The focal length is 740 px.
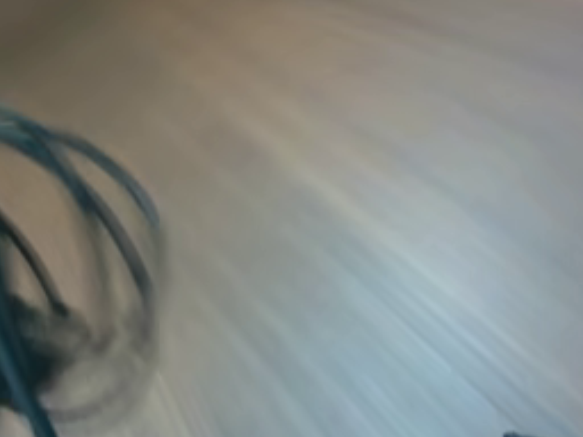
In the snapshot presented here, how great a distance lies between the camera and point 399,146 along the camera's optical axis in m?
0.441

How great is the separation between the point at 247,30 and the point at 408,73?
168 mm

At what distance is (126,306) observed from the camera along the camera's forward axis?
0.447m

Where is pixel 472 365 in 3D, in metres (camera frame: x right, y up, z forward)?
(0.076, -0.063, 0.339)

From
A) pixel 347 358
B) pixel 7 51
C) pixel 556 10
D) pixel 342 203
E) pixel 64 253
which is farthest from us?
pixel 7 51

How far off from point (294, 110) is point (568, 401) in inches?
10.18

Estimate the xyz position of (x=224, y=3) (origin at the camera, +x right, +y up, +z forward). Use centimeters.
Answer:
(-5.9, 18.6, 63.3)

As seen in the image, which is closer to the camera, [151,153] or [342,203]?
[342,203]

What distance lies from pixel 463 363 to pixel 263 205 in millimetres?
161

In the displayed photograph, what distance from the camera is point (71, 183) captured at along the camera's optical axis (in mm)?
559

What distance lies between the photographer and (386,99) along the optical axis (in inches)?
18.54

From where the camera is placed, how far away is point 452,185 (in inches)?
16.02

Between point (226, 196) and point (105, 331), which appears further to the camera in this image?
point (226, 196)

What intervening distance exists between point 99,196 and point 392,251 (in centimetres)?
23.9

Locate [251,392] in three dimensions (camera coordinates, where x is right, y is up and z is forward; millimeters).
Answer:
(-21, -87, 373)

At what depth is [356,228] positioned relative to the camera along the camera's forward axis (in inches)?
16.28

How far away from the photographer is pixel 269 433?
35.4 cm

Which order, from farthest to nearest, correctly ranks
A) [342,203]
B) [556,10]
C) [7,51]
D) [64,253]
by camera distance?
[7,51]
[64,253]
[556,10]
[342,203]

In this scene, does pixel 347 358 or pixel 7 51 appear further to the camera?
pixel 7 51

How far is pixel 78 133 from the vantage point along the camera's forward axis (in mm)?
601

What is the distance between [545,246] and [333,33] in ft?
0.799

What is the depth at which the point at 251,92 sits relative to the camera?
1.750ft

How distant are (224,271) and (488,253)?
5.70 inches
